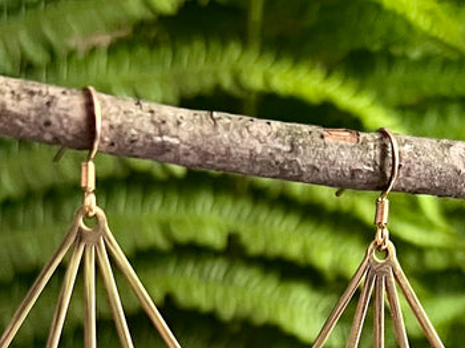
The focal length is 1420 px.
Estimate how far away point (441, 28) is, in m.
0.275
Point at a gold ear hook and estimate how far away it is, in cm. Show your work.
Position in the image: (89, 162)
Endpoints: (88, 215), (93, 88)
Size in pixels = √((93 − 88)² + (215 − 88)²) = 127 px
Physical size ≈ 1.8 cm
Distance = focal length × physical size / size in pixels = 1420 × 1.8 / 127 = 20.1 cm
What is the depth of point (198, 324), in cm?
30.5
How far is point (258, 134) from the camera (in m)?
0.198
